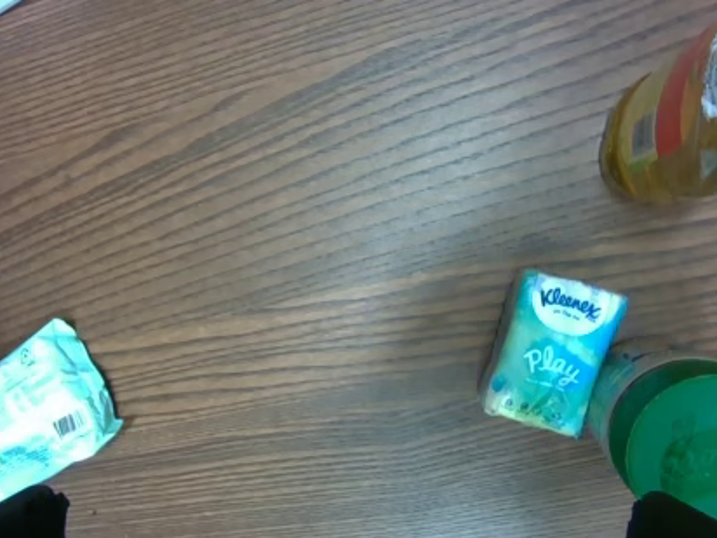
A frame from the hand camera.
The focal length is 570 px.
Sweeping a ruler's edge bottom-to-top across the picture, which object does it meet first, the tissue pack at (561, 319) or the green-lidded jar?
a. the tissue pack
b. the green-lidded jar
b. the green-lidded jar
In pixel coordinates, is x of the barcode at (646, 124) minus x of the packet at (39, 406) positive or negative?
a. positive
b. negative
a. positive
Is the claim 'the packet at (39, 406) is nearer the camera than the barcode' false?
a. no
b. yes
b. yes
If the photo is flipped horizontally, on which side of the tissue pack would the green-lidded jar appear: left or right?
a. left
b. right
a. left
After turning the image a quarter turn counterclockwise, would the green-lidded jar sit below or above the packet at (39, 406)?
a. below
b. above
b. above
